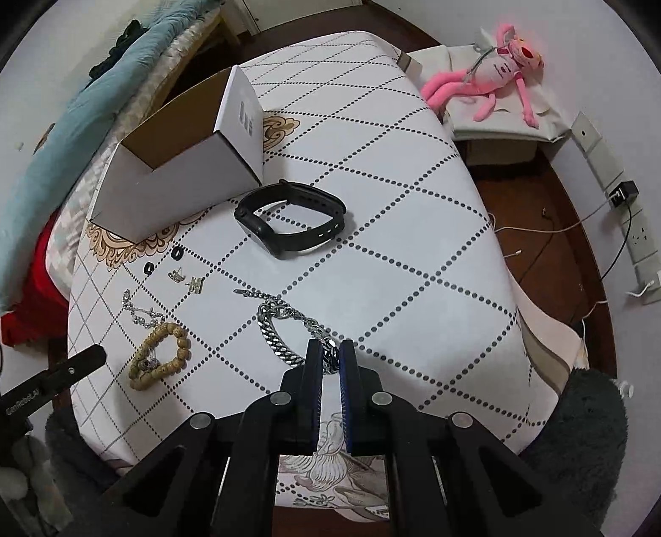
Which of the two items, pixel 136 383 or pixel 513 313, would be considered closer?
pixel 513 313

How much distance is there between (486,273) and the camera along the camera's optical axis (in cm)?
14.5

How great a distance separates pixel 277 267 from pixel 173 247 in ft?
0.397

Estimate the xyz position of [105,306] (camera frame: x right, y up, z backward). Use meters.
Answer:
(-0.278, -0.042, -0.230)

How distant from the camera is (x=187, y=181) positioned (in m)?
0.180

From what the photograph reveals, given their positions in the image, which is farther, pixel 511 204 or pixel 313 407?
pixel 511 204

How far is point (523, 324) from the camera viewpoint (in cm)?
17.8

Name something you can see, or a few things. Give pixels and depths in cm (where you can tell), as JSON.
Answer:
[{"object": "heavy silver curb chain", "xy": [275, 334]}, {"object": "table", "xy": [417, 247], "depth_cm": 16.2}, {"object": "white cardboard box", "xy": [171, 179], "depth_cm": 17.2}, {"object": "small dark charm", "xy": [147, 364], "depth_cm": 18.8}, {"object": "black fitness band", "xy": [290, 222]}, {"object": "pink plush toy", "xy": [497, 74]}]

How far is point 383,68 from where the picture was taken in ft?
0.756

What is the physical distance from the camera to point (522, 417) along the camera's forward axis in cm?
11.1

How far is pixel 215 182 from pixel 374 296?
0.154 metres

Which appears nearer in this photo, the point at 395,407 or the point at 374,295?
the point at 395,407

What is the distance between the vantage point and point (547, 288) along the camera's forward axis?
49.2cm

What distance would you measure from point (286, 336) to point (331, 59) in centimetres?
33.4

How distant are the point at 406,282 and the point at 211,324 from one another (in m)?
0.146

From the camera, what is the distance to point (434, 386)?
13.5 centimetres

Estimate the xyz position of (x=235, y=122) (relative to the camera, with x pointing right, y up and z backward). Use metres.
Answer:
(-0.073, 0.114, -0.170)

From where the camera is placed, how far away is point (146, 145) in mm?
237
